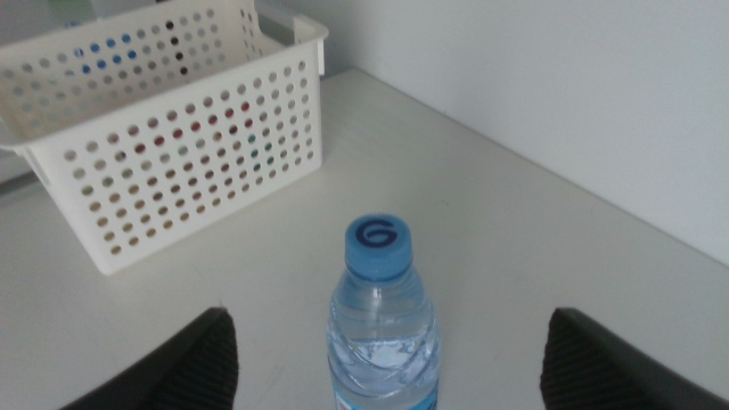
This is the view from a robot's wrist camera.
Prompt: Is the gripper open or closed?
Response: Open.

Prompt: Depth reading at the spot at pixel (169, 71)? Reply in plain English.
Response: The image puts the spot at pixel (169, 71) at a depth of 55.6 centimetres.

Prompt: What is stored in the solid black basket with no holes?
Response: The basket is white and has holes.

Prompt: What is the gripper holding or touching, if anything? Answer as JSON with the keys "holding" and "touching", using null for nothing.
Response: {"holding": null, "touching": null}

